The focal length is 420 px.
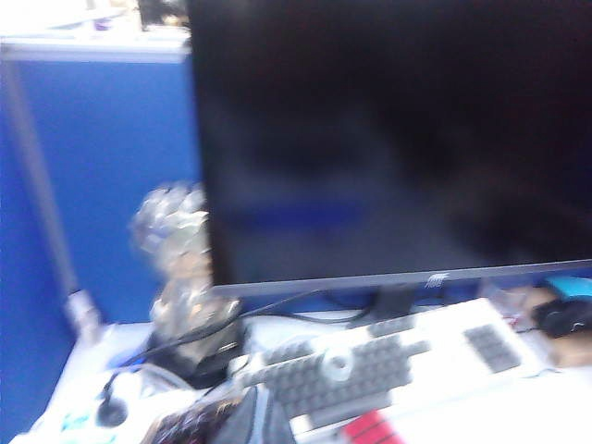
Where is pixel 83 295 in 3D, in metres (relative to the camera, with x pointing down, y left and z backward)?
(0.111, 0.338, -0.649)

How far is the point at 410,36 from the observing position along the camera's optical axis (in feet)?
1.320

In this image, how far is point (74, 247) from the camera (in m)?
0.599

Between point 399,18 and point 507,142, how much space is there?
0.200 metres

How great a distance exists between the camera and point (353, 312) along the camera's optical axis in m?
0.743

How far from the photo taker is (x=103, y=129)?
523mm

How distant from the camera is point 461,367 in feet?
1.963

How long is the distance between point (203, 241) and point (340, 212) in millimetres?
176

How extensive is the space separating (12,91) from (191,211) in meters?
0.238

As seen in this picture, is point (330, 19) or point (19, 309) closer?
point (330, 19)

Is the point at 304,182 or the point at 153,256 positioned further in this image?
the point at 153,256

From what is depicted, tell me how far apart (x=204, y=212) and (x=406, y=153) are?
9.19 inches

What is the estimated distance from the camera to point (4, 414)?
1.505 feet

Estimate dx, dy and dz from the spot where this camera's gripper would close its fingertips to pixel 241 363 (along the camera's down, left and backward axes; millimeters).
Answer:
(163, 79, -504)

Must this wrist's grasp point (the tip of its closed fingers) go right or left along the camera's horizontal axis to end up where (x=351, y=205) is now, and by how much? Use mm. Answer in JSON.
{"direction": "right", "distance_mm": 65}

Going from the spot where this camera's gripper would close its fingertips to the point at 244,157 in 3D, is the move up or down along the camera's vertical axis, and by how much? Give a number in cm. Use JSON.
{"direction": "up", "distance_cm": 10.6}

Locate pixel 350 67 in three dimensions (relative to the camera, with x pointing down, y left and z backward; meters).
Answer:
(-0.150, -0.045, -0.407)

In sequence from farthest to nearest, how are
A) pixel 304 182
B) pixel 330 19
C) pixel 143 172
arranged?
pixel 143 172 > pixel 304 182 > pixel 330 19

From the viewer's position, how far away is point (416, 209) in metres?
0.512

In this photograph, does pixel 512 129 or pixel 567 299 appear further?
pixel 567 299

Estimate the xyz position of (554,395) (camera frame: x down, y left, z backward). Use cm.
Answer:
(25.0, -36.3, -61.0)

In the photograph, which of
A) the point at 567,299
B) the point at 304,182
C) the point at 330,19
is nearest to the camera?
the point at 330,19

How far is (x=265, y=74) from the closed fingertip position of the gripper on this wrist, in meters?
0.350

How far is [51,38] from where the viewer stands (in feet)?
1.558

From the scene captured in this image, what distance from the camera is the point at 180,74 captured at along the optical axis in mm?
505

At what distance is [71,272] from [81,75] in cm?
28.9

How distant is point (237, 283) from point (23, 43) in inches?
14.16
